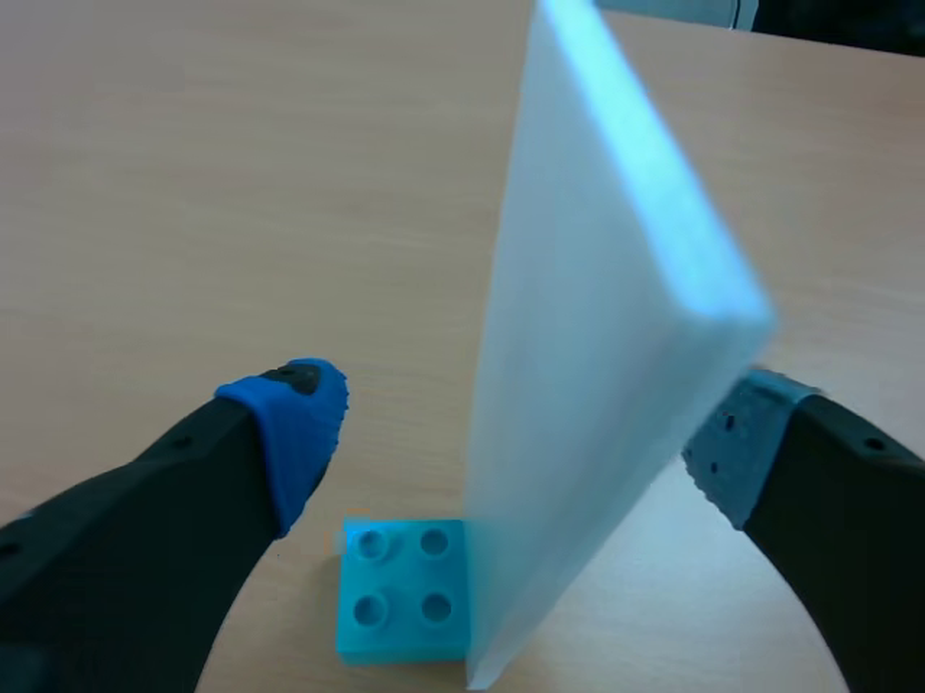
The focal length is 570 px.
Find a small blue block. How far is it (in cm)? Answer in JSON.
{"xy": [402, 605], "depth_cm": 14.0}
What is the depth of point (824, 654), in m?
0.160
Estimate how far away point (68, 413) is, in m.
0.184
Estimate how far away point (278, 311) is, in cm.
21.7
